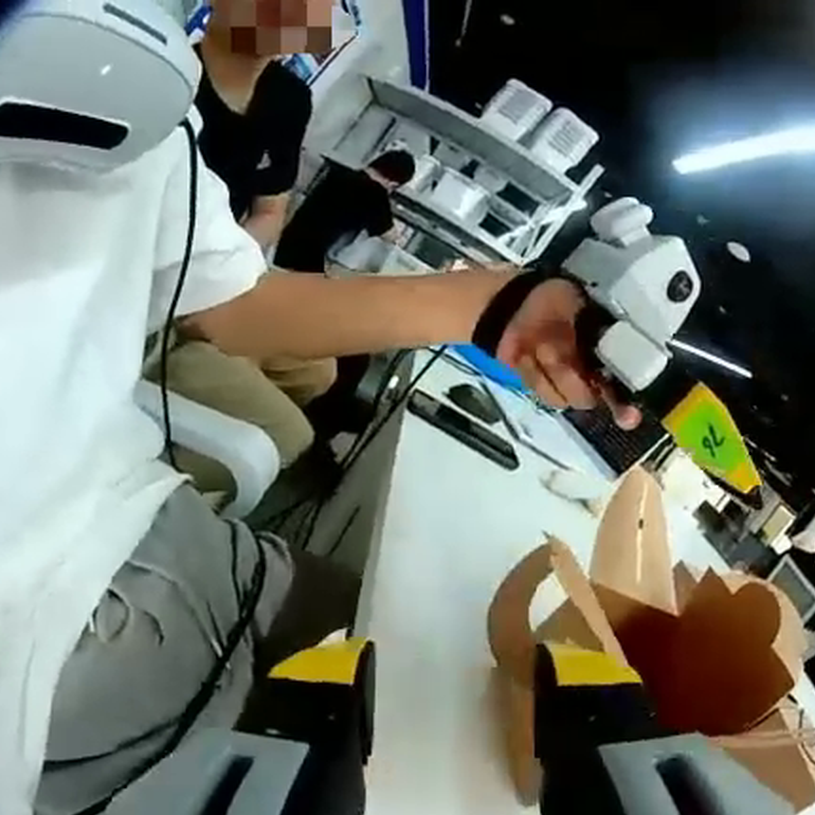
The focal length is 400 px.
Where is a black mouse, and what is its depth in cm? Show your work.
Pixel: (465, 397)
Opposite edges: (453, 386), (497, 419)
Size in pixels = sqrt((497 - 453)^2 + (419 - 386)^2) = 55 px
Actual size ≈ 9.2 cm
Depth = focal length * actual size / size in pixels = 400 * 9.2 / 55 = 66.9 cm
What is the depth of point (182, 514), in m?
0.24
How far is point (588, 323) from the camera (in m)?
0.20
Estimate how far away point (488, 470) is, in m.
0.48
